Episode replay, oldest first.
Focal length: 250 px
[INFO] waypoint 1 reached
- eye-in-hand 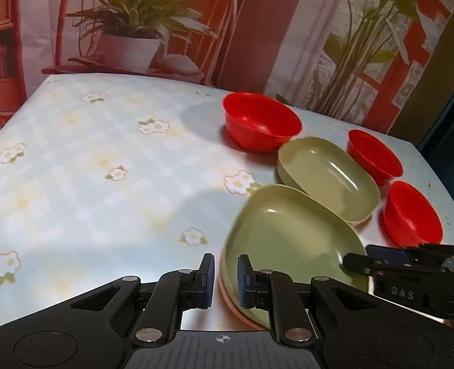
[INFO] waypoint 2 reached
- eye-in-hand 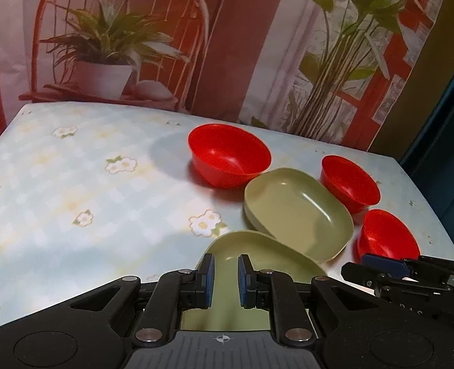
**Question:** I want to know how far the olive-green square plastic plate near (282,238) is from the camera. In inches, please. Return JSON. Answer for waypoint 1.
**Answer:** {"answer_in": 9.4}

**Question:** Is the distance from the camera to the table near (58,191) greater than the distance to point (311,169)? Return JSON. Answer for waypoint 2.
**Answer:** {"answer": false}

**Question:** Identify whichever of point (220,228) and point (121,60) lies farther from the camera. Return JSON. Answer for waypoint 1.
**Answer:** {"answer": "point (121,60)"}

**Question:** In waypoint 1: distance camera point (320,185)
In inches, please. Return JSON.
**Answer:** {"answer_in": 13.4}

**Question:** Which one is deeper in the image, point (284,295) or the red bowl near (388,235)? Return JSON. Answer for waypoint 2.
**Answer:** {"answer": "red bowl near (388,235)"}

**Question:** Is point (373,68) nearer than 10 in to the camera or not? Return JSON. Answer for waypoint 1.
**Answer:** {"answer": false}

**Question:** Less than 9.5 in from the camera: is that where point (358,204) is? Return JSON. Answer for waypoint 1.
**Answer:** {"answer": false}

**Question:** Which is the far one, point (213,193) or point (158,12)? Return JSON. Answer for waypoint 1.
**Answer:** {"answer": "point (158,12)"}

